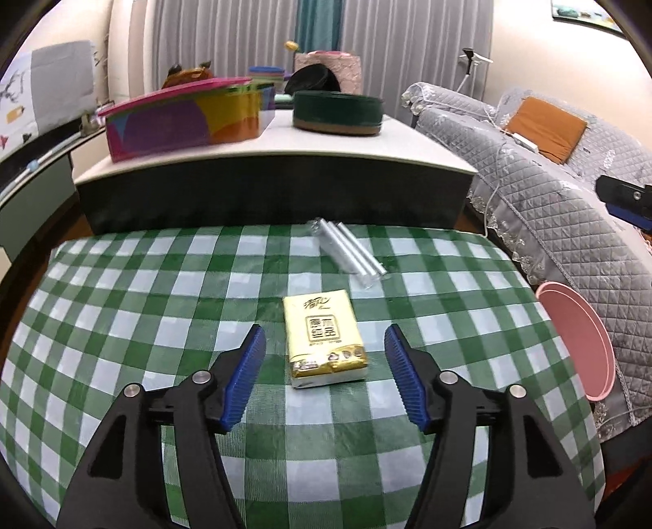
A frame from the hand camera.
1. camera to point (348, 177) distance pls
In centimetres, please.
27.8 cm
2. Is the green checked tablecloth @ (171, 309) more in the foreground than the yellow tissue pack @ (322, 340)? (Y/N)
N
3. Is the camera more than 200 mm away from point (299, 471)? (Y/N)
N
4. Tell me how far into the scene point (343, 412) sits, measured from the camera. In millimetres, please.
155 mm
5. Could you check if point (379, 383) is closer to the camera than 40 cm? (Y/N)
Y
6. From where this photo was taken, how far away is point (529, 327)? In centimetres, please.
21.1 cm
